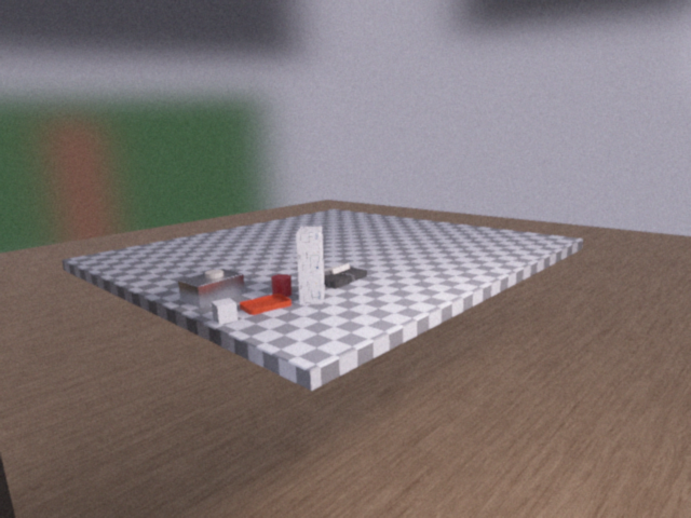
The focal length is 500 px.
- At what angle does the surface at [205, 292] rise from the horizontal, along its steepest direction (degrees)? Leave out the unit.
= 90
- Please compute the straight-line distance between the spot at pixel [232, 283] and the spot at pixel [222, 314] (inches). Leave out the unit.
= 5.3
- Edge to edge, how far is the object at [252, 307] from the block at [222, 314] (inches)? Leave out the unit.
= 1.0
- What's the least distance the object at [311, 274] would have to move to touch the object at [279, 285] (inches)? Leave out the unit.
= 0.8
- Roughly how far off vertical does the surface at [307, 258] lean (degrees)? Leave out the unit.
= 0
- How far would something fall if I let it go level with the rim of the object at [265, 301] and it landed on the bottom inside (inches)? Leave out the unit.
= 0.3
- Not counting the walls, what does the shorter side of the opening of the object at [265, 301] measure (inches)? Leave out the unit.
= 1.9
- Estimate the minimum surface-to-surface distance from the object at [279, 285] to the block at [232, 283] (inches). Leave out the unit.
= 2.2
